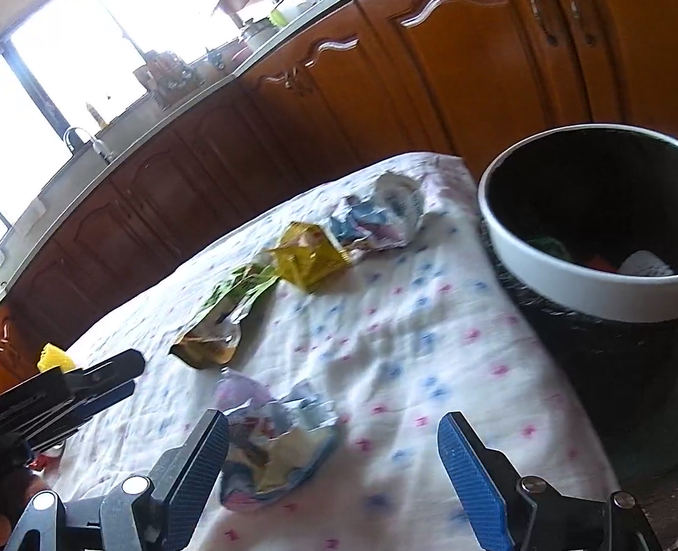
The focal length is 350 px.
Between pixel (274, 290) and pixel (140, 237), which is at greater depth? pixel (140, 237)
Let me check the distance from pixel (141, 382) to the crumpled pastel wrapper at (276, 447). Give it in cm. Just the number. 25.5
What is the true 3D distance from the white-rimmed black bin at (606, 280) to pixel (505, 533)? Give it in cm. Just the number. 13.0
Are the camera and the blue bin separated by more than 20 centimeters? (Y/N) not in frame
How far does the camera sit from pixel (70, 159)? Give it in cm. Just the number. 143.5
